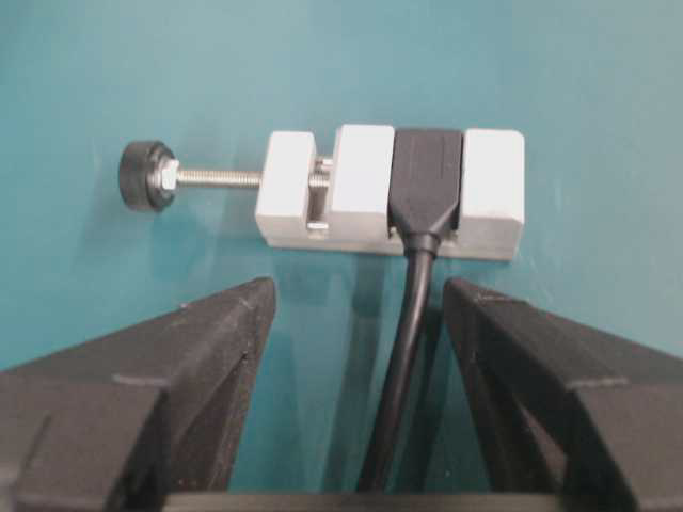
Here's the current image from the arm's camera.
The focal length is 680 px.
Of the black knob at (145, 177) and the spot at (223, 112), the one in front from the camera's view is the black knob at (145, 177).
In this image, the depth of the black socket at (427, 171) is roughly 0.14 m.
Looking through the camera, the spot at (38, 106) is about 0.20 m away.
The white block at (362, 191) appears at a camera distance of 0.15 m.
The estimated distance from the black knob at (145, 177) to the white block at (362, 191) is 0.05 m.
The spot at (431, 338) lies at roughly 0.15 m from the camera.
